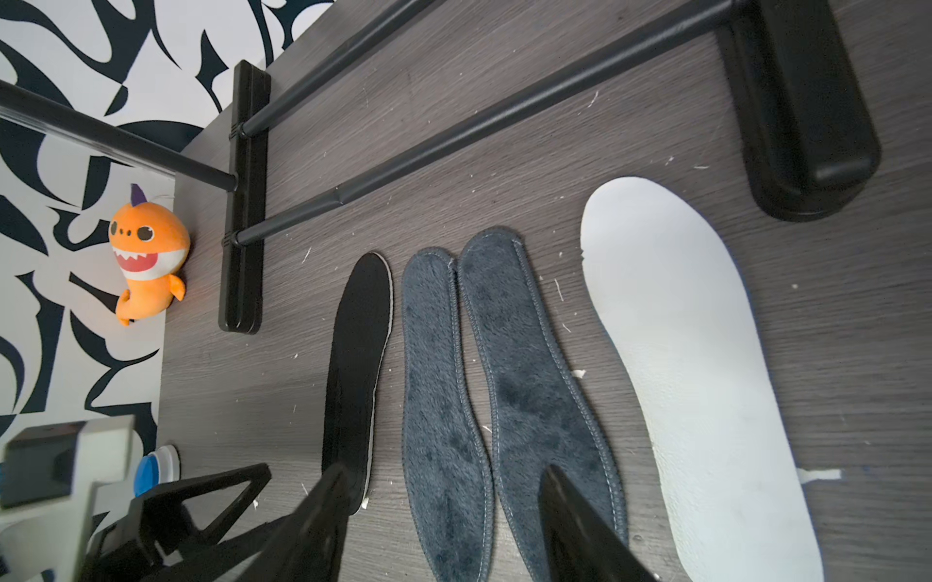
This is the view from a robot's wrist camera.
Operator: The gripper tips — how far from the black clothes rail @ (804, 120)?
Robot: 21.2 cm
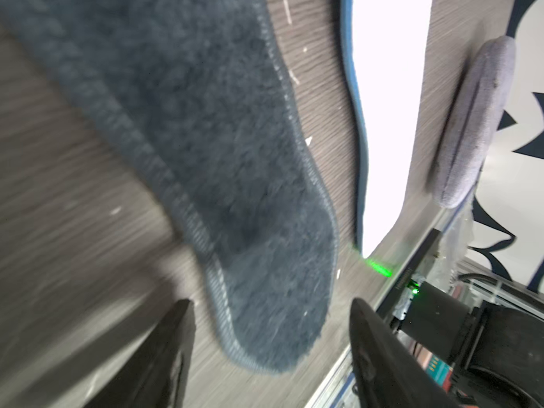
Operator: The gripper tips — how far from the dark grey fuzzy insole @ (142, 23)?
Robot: 9.3 cm
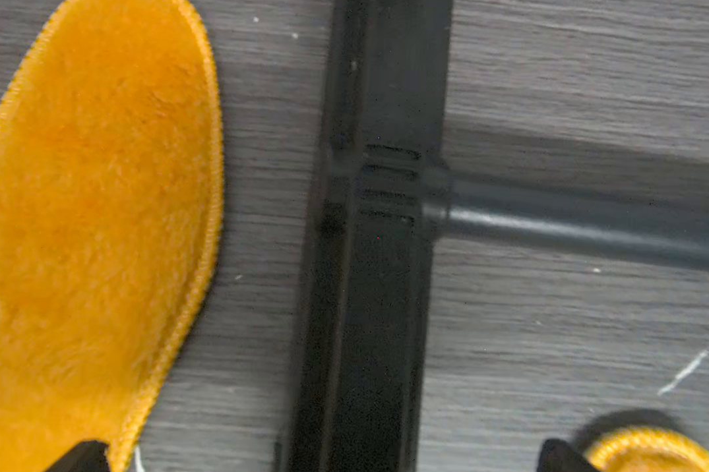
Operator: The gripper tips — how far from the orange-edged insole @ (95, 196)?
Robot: 10.1 cm
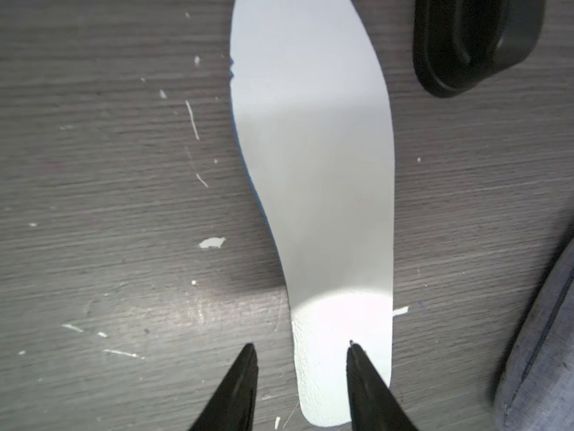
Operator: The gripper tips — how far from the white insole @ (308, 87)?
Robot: 10.6 cm
